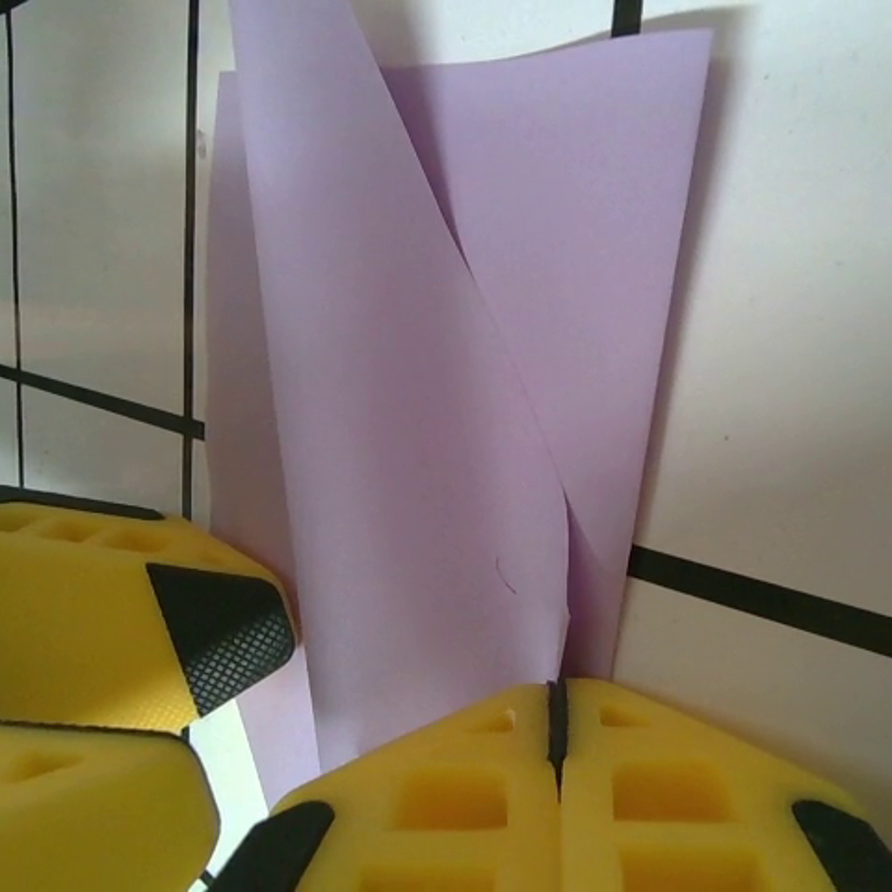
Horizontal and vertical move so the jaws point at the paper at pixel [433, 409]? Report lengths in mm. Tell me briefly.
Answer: Roughly 18 mm left and 30 mm up.
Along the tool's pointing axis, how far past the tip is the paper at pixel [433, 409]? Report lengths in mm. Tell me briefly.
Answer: 31 mm from the fingertips.
